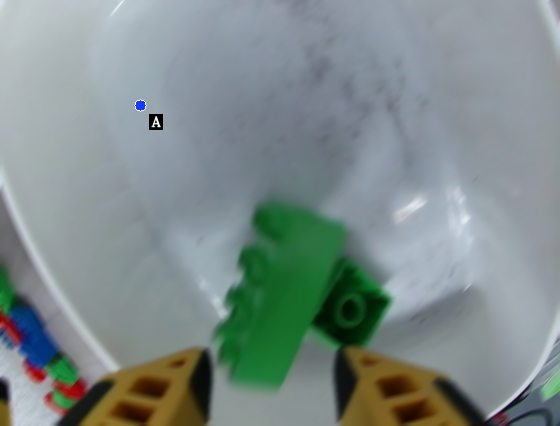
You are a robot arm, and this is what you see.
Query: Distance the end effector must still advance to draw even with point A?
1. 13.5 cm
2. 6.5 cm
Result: 2. 6.5 cm
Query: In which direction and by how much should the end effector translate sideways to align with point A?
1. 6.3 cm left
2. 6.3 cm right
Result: 1. 6.3 cm left
